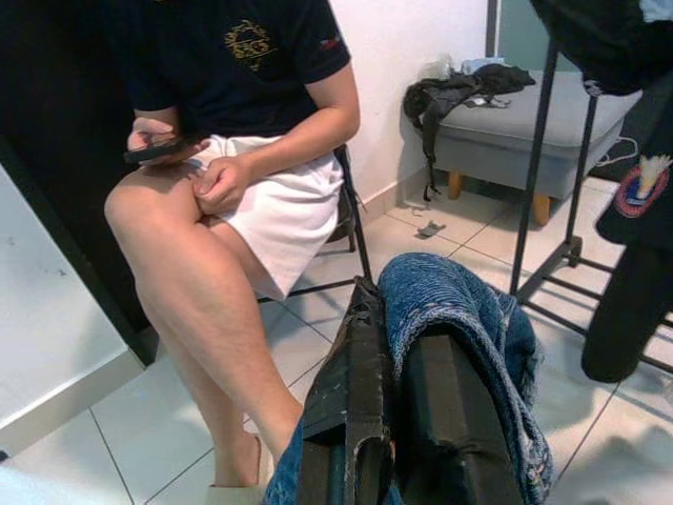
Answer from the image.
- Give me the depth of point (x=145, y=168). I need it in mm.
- 635mm
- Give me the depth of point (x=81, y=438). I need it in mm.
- 953mm
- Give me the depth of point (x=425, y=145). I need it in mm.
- 1304mm
